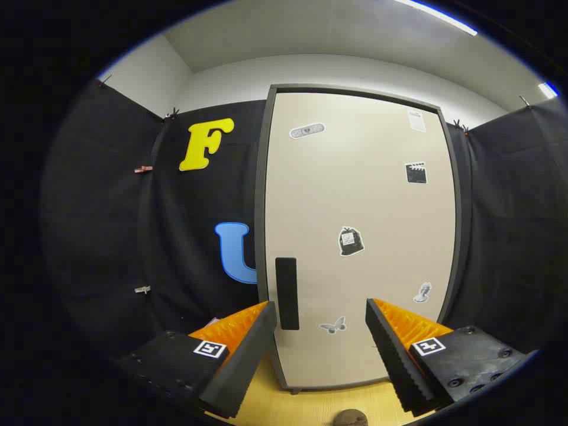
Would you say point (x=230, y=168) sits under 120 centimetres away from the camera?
Yes
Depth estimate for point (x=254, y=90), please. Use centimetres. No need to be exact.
89
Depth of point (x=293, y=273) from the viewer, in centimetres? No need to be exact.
27
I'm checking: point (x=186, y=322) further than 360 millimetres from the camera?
Yes
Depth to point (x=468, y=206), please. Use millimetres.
717
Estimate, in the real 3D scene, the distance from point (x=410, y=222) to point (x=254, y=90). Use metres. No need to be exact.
1.10
